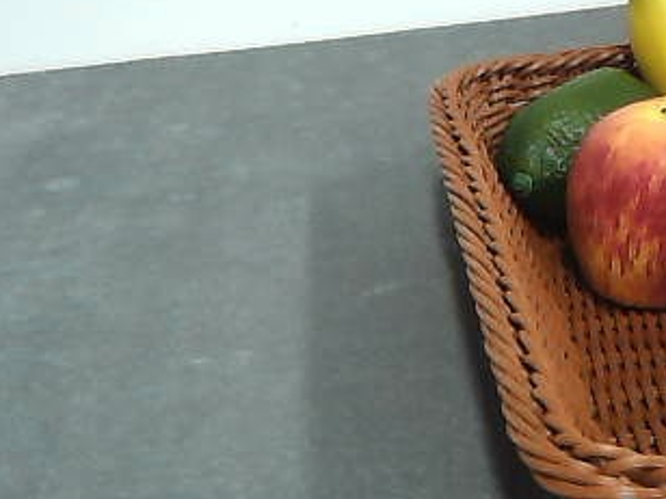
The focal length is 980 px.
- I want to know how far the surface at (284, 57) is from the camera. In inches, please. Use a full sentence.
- Measured from the camera, the surface at (284, 57) is 27.9 inches away.
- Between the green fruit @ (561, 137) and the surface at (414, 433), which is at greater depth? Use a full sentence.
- In this photo, of the green fruit @ (561, 137) and the surface at (414, 433), the more distant one is the green fruit @ (561, 137).
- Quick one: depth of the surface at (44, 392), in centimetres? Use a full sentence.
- In this image, the depth of the surface at (44, 392) is roughly 36.9 centimetres.
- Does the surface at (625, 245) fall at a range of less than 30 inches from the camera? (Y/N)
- Y
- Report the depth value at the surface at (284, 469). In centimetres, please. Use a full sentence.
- The surface at (284, 469) has a depth from the camera of 31.5 centimetres.
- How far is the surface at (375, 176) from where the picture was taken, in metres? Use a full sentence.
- From the lens, the surface at (375, 176) is about 0.511 metres away.
